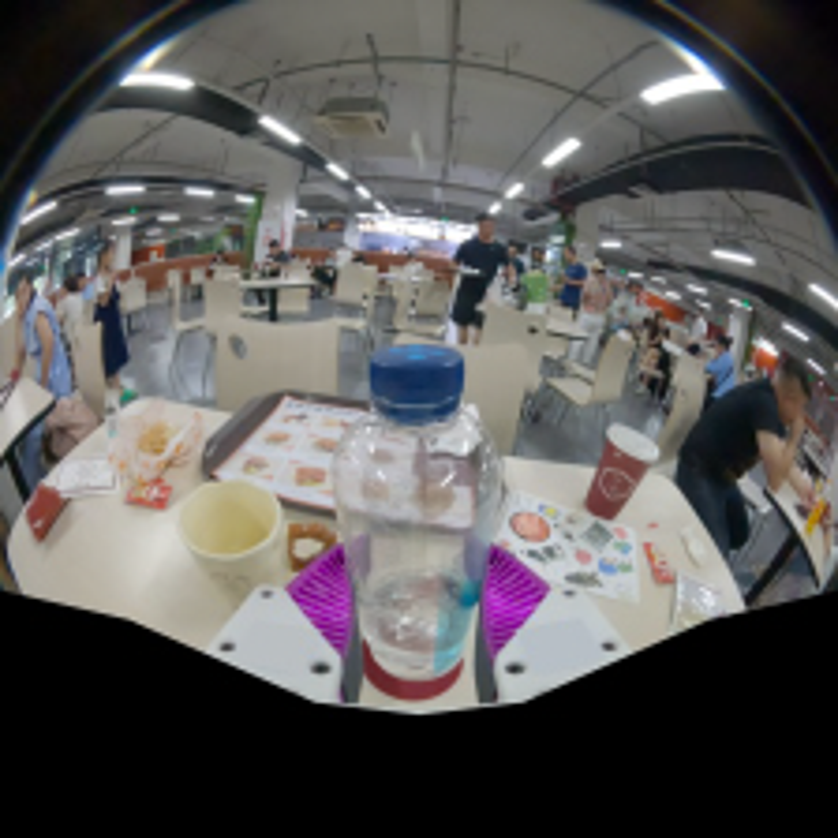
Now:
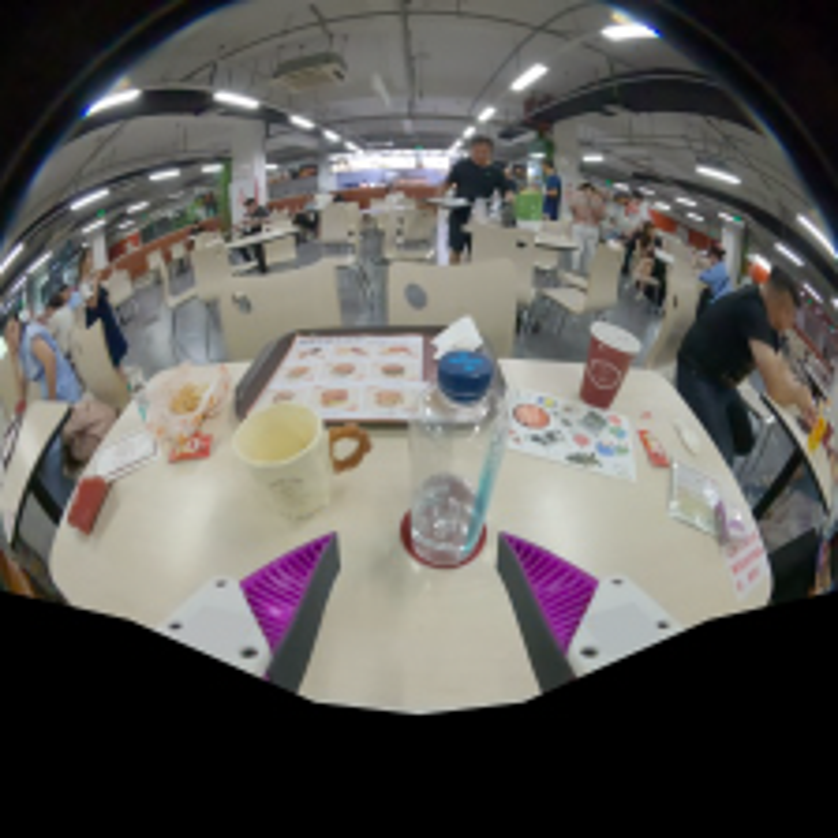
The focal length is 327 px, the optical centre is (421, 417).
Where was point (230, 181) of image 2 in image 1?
[259, 217]
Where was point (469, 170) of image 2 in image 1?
[490, 247]
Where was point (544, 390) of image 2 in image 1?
[546, 497]
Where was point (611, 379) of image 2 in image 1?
[622, 489]
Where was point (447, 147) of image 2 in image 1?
[471, 222]
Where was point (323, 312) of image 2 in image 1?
[320, 374]
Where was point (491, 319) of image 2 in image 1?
[496, 409]
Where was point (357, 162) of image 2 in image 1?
[383, 225]
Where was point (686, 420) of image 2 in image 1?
[692, 529]
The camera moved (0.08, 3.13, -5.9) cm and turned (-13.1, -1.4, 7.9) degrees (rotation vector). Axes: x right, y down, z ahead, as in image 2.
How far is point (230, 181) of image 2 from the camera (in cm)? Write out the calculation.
Same point in image 1: (259, 217)
Lens distortion: too large to triangulate
Estimated depth ≈ 428.6 cm
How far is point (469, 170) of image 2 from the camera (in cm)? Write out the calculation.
Same point in image 1: (490, 247)
Lens distortion: too large to triangulate
Estimated depth ≈ 195.9 cm
